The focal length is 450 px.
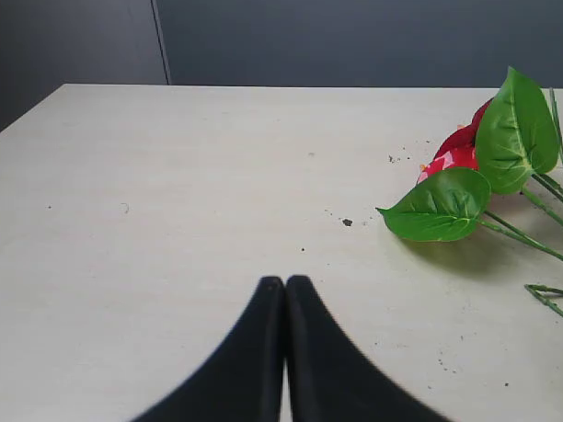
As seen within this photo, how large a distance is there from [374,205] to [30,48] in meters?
0.80

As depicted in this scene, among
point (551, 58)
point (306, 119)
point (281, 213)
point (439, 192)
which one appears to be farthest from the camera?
point (551, 58)

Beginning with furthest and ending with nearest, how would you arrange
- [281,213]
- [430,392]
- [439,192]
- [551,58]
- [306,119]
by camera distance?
1. [551,58]
2. [306,119]
3. [281,213]
4. [439,192]
5. [430,392]

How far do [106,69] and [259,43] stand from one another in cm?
32.0

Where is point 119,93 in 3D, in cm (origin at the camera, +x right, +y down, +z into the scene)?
(-23.7, -17.2, 65.8)

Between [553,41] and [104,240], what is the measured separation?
0.78 meters

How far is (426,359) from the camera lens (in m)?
0.30

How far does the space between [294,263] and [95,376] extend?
0.16 m

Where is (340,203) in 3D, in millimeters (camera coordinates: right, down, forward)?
(57, -7, 431)

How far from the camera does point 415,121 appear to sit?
0.56m

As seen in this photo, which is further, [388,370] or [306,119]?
[306,119]

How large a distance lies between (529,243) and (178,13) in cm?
70.5

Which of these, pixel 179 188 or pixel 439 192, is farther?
pixel 179 188

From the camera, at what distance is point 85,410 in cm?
27.5

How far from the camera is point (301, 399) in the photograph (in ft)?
0.22

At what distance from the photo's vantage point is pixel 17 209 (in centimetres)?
43.3

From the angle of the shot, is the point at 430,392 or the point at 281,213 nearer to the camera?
the point at 430,392

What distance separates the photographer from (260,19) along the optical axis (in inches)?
31.31

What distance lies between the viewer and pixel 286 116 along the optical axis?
58.3cm

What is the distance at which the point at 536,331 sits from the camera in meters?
0.31

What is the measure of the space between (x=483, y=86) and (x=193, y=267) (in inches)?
27.41

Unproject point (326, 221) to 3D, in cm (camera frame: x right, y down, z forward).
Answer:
(4.0, 0.9, 41.0)

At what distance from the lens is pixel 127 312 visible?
0.33 meters
